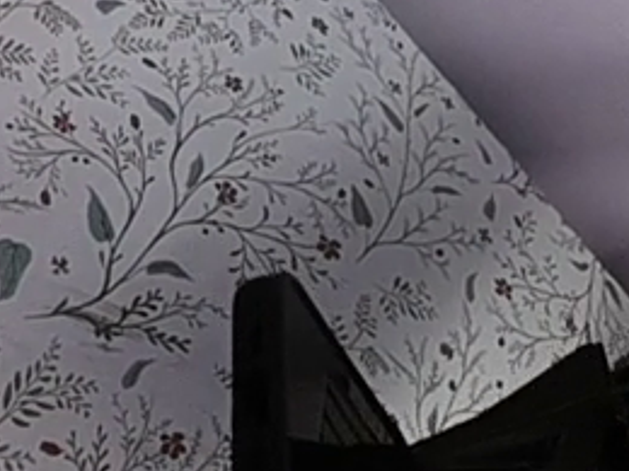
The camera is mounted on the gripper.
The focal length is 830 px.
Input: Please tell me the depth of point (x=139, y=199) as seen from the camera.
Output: 44.9 cm.
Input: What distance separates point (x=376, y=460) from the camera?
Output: 20.9 cm.
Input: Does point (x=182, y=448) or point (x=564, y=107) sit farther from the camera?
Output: Point (x=564, y=107).
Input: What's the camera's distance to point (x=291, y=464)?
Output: 14.7 cm.
